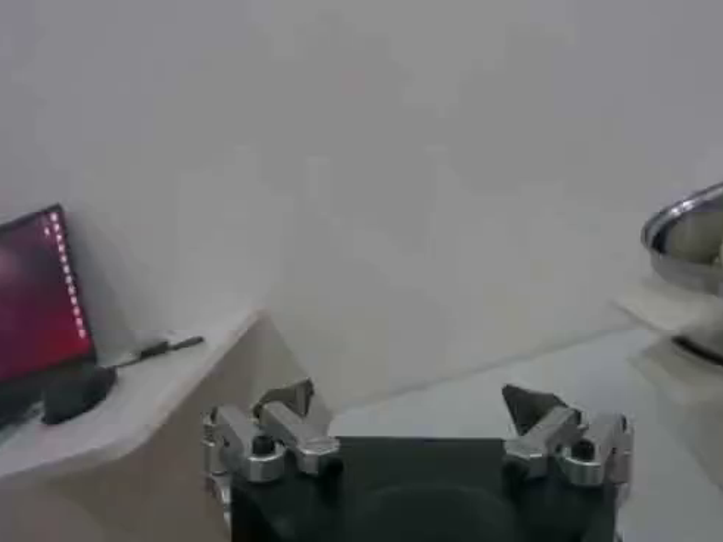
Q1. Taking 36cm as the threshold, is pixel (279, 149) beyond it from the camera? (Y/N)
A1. Y

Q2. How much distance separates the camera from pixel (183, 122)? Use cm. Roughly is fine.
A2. 74cm

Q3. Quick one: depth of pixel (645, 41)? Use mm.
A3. 621mm

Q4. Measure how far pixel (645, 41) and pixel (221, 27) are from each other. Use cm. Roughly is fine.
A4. 58cm

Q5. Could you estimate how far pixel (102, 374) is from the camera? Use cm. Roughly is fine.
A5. 61cm

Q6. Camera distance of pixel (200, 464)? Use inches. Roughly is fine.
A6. 34in

